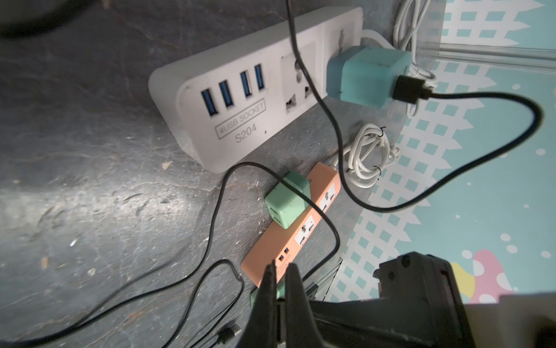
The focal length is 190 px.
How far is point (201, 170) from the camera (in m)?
0.135
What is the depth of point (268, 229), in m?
0.228
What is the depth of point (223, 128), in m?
0.098
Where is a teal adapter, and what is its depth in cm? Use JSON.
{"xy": [363, 70], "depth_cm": 12.7}
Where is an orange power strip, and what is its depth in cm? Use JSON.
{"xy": [279, 244], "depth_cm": 21.7}
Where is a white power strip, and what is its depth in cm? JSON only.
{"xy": [232, 93], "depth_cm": 9.5}
